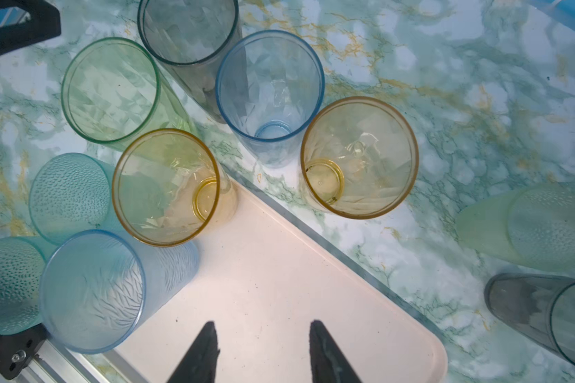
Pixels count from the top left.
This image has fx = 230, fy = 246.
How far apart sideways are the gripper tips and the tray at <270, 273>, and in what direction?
Right by 17 mm
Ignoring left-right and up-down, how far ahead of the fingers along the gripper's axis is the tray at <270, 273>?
Around 168 mm
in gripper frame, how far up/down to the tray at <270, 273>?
Down by 123 mm
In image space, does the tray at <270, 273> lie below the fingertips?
No
